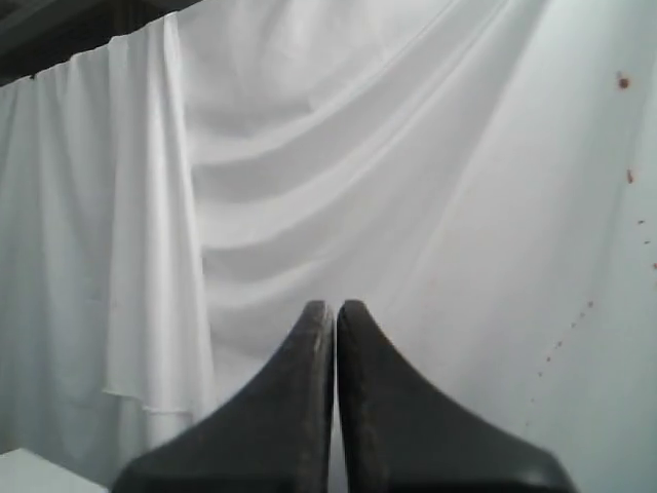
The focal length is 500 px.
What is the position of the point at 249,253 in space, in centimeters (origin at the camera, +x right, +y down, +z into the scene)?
(-13.1, 4.7, 85.4)

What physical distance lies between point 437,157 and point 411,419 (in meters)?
0.619

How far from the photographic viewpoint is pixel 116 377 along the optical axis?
1.008 meters

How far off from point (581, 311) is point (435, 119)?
0.950 ft

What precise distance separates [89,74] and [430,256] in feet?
2.784

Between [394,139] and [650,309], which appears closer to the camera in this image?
[650,309]

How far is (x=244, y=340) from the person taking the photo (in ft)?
2.897

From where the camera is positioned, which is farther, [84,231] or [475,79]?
[84,231]

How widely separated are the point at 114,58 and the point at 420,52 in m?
0.663

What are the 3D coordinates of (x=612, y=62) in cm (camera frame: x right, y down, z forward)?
(30.8, -17.7, 55.3)

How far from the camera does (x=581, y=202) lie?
1.900ft

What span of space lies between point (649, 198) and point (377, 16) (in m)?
0.403

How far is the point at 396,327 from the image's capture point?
71.1cm

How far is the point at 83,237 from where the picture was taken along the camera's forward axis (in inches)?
44.22

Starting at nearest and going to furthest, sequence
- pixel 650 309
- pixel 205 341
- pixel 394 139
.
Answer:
pixel 650 309 → pixel 394 139 → pixel 205 341

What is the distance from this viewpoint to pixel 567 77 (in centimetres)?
57.7

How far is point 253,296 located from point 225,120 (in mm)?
303

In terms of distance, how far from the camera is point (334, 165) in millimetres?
767

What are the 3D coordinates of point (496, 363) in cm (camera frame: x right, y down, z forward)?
(21.5, 17.5, 64.7)

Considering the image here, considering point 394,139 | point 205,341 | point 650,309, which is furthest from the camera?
point 205,341

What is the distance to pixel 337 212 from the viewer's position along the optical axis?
75.0cm

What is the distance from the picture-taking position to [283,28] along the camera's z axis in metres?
0.769
